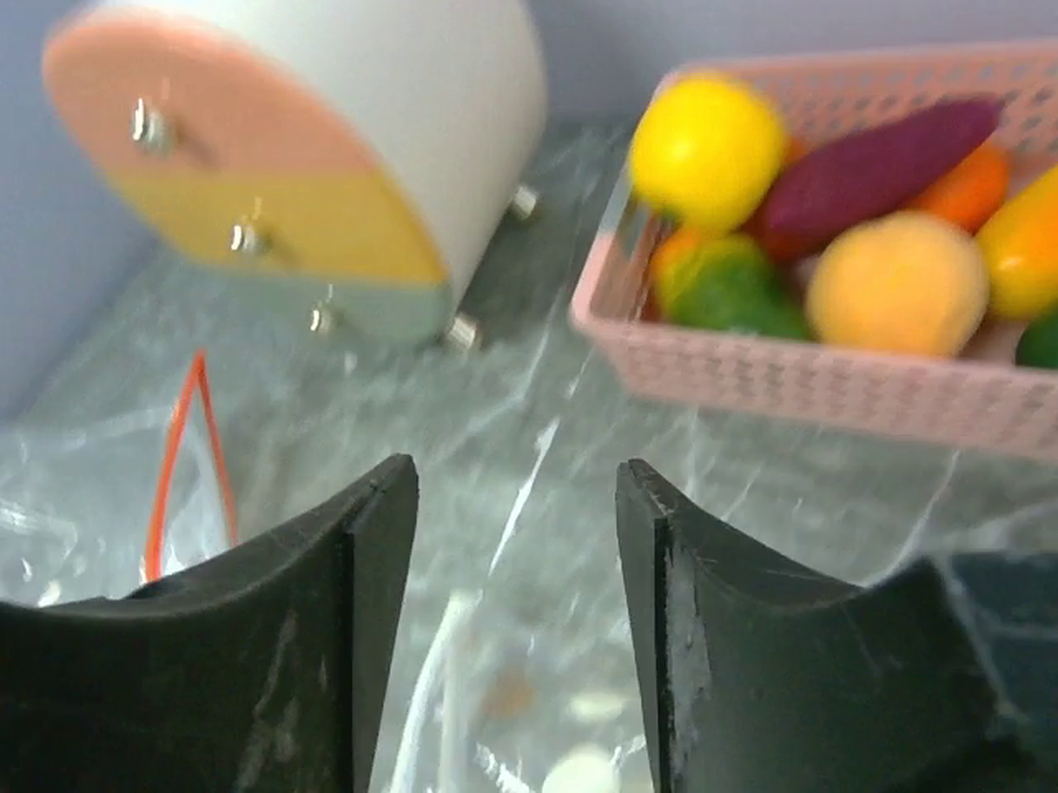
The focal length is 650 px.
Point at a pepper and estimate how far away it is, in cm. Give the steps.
Location: (1019, 235)
Opposite edges: (1017, 195), (1017, 319)
Apparent size = 319 − 195 = 124 px
Physical size ≈ 6.5 cm
Depth = focal length × physical size / apparent size = 650 × 6.5 / 124 = 34.1 cm
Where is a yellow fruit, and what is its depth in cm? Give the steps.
Location: (706, 152)
Opposite edges: (678, 215), (738, 81)
Apparent size = √((738 − 678)² + (215 − 81)²) = 147 px
Physical size ≈ 7.2 cm
Depth = focal length × physical size / apparent size = 650 × 7.2 / 147 = 31.8 cm
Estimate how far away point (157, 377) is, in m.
0.55
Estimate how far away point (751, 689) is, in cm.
6.5
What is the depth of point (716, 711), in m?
0.08
